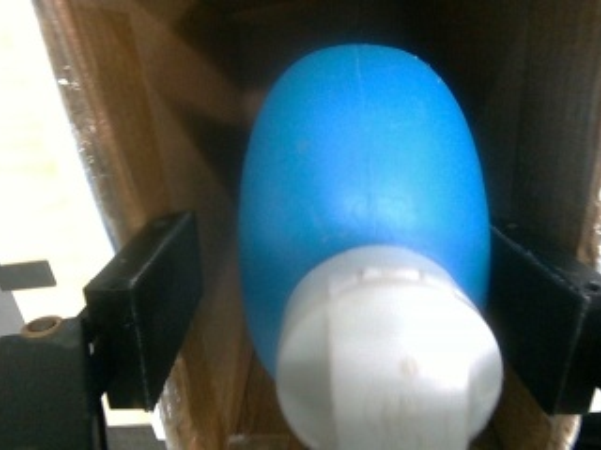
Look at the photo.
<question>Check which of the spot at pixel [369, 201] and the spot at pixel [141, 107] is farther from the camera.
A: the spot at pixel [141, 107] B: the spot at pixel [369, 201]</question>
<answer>A</answer>
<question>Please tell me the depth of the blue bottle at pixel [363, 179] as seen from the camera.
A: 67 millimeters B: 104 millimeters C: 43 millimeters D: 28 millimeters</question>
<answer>A</answer>
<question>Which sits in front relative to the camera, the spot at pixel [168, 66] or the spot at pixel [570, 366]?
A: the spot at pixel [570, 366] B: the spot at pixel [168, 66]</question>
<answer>A</answer>
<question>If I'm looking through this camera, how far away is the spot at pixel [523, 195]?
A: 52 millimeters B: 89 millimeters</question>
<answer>B</answer>
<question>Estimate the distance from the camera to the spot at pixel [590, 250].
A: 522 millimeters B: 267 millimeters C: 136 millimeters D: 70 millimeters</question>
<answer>D</answer>
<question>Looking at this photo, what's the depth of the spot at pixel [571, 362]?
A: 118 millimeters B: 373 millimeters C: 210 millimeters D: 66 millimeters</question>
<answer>D</answer>
